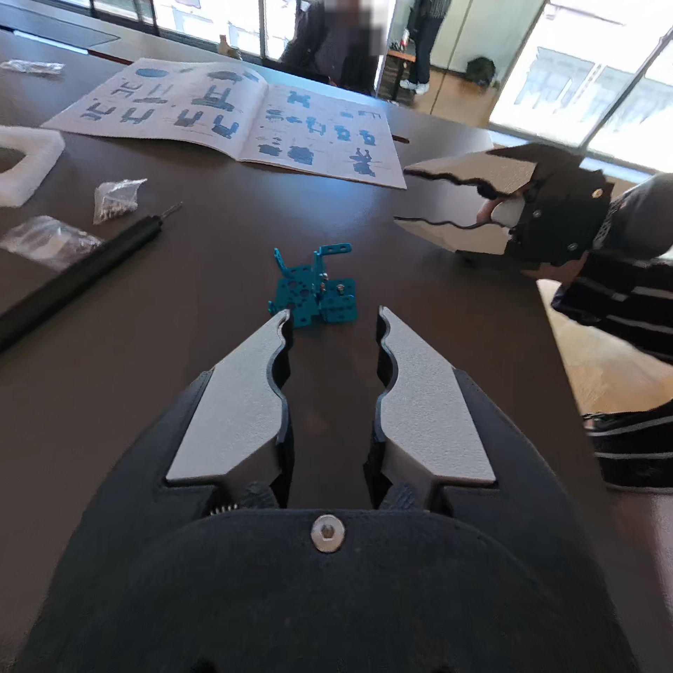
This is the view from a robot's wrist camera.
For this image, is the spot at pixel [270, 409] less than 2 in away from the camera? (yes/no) No
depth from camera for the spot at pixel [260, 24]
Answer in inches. About 102.6 in
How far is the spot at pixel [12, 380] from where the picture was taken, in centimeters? About 15.7 cm
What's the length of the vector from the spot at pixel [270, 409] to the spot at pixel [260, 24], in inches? About 153.8 in
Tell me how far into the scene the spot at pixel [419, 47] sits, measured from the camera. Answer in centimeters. About 278.9 cm
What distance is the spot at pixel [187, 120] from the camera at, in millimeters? About 341 mm
